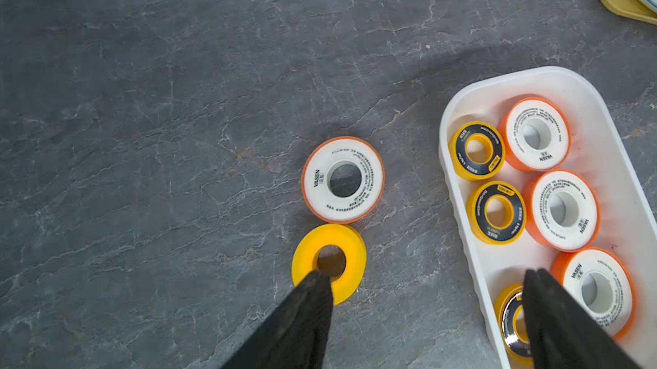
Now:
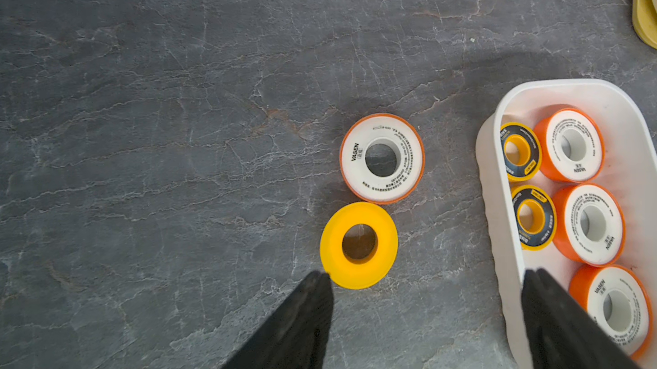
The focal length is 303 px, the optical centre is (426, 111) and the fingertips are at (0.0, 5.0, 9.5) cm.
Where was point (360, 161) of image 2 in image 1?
[323, 186]
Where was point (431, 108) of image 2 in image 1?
[393, 121]
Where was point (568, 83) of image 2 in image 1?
[522, 75]
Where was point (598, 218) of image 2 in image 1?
[571, 202]
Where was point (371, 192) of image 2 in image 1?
[336, 213]
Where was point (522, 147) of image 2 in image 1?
[485, 144]
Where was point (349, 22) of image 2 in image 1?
[304, 53]
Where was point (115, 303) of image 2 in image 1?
[121, 345]
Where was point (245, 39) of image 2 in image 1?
[209, 89]
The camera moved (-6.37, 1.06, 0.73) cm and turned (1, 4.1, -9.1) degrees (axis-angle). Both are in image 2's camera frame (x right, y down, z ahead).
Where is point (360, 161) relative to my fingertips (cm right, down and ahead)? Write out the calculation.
Match in image 1: (323, 186)
Lens distortion: small
With the camera's turn undone = (323, 186) rotated by (-1, -4.1, 9.1) degrees = (286, 174)
Parallax in x = 286 - 360 = -74 px
Pixels from centre = 286 - 426 = -140 px
Depth = (focal length * move right - pixels from centre * move ahead) / parallax = (303 * (-6.37) - (-140) * 0.73) / (-74) = (-1930.11 - (-102.2)) / (-74) = -1827.91 / (-74) = 24.7 cm
Right of the camera ≈ -5.3 cm
Down from the camera ≈ 3.8 cm
Offset = (right, down, depth) - fingertips = (-5.3, 3.8, 24.7) - (0.0, 5.0, 9.5) = (-5.3, -1.2, 15.2) cm
Would the fingertips close on that exact spot? no
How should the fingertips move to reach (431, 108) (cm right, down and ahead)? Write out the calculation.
Match in image 1: (393, 121)
Lens distortion: small
With the camera's turn undone = (393, 121) rotated by (-1, -4.1, 9.1) degrees = (369, 119)
Parallax in x = 369 - 431 = -62 px
Pixels from centre = 369 - 426 = -57 px
Depth = (focal length * move right - pixels from centre * move ahead) / parallax = (303 * (-6.37) - (-57) * 0.73) / (-62) = (-1930.11 - (-41.61)) / (-62) = -1888.5 / (-62) = 30.5 cm
Right of the camera = (x - centre x) * depth / focal length = (431 - 426) * 30.5 / 303 = 0.5 cm
Down from the camera = (y - centre y) * depth / focal length = (108 - 111) * 30.5 / 303 = -0.3 cm
Offset = (right, down, depth) - fingertips = (0.5, -0.3, 30.5) - (0.0, 5.0, 9.5) = (0.5, -5.3, 21.0) cm
Would the fingertips close on that exact spot? no
